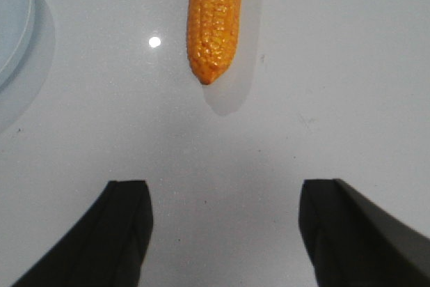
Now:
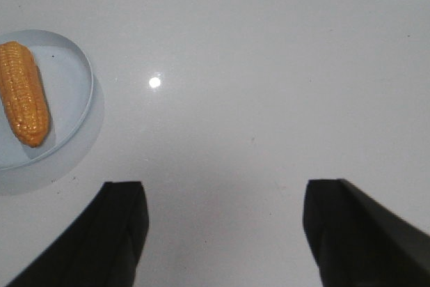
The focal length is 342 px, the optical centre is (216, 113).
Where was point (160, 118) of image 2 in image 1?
[131, 40]
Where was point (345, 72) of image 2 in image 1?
out of view
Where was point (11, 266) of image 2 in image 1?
out of view
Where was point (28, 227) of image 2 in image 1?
out of view
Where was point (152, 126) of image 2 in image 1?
[122, 53]
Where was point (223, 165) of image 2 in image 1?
[223, 96]
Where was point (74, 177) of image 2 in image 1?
[20, 130]
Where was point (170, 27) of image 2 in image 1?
out of view
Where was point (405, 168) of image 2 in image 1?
out of view
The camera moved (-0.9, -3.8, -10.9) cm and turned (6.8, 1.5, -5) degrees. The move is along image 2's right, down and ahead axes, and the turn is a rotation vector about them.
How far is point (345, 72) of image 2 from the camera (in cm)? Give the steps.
Same point in image 1: out of view, so can't triangulate
Estimated depth ≈ 42.9 cm
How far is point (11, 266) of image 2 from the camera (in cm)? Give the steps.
Same point in image 1: out of view, so can't triangulate
Estimated depth ≈ 33.8 cm
